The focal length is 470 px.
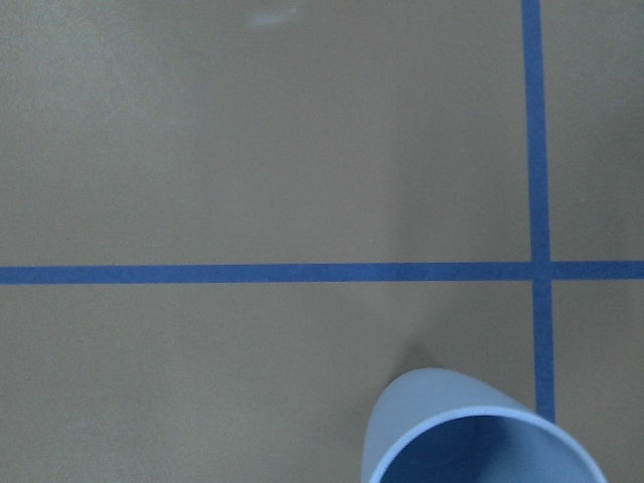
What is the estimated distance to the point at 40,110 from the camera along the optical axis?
266mm

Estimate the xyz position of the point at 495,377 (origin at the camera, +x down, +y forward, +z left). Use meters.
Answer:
(0.071, 0.250, -0.092)

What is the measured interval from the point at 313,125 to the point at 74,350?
18.3 centimetres

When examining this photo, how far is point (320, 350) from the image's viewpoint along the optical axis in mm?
255

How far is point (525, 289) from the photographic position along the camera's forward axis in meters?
0.250

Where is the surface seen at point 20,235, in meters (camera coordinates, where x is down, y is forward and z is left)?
(-0.005, 0.264, 0.171)

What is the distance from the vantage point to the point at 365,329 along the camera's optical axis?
0.833ft

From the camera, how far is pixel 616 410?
24.7cm

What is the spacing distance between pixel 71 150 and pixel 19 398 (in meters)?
0.143

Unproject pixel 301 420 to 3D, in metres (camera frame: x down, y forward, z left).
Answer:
(0.096, 0.254, 0.011)

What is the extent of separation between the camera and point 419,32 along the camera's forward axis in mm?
257

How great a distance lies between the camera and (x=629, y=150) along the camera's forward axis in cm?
25.0

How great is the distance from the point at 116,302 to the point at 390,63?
0.660ft

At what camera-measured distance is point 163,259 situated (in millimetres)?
260

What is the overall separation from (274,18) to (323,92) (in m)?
0.050

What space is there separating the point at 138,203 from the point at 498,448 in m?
0.226

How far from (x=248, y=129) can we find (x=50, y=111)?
11.4 centimetres

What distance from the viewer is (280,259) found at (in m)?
0.257
